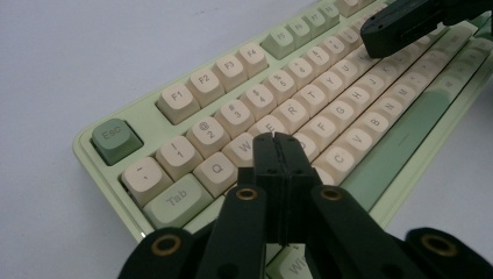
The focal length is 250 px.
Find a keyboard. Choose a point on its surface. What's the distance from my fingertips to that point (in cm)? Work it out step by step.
Where the fingertips would meet: at (268, 156), depth ≈ 11.4 cm
Keyboard: at (370, 112), depth ≈ 15.6 cm
Ahead = object depth - fingertip depth = 15.6 - 11.4 = 4.2 cm
Right of the fingertips ≈ 6.7 cm
Down from the fingertips ≈ -2.5 cm
Total distance = √(ahead² + right² + down²) = √(4.2² + 6.7² + (-2.5)²) = 8.3 cm
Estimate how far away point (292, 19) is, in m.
0.188
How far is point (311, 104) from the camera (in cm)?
15.3
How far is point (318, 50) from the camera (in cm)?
17.4
